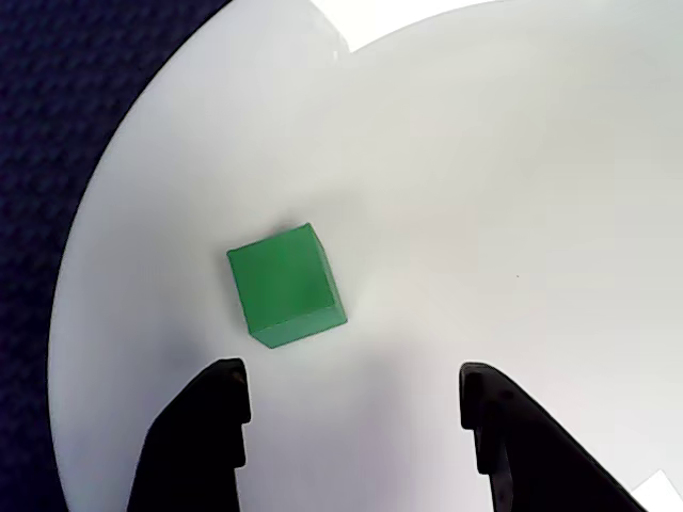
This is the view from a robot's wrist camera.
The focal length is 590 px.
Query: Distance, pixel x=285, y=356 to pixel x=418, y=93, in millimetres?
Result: 78 mm or so.
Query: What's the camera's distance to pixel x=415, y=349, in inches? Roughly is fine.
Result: Close to 6 in.
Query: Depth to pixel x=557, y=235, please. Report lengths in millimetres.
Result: Depth: 151 mm.
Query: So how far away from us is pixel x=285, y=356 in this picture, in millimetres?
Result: 140 mm from the camera.
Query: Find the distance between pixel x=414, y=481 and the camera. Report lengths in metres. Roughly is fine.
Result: The camera is 0.13 m from pixel x=414, y=481.
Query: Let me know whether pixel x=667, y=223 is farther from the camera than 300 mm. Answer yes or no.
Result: No.
